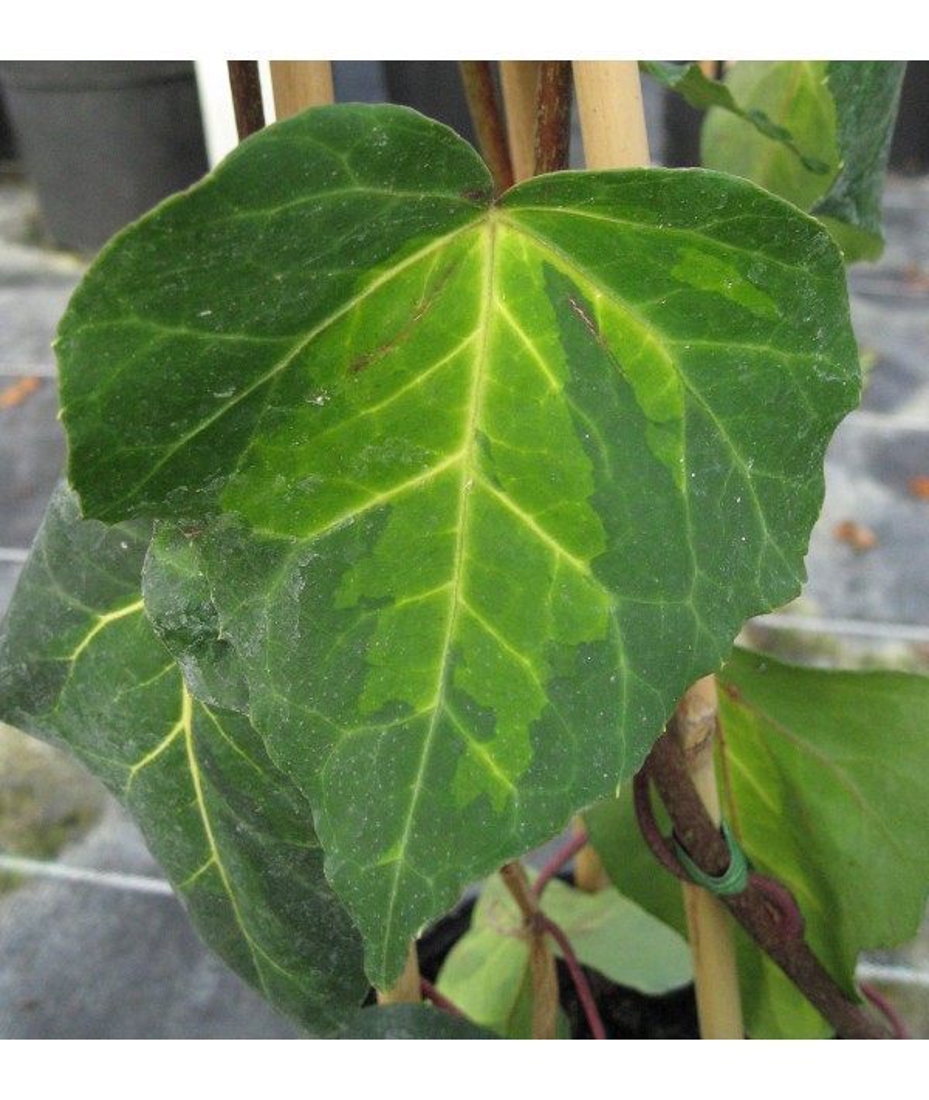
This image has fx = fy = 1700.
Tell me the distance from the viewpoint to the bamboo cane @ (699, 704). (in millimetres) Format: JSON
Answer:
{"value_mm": 315}
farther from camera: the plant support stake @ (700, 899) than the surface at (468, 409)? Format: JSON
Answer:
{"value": true}
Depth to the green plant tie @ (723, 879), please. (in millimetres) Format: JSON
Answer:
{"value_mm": 323}
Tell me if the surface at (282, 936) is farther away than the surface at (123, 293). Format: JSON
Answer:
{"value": true}
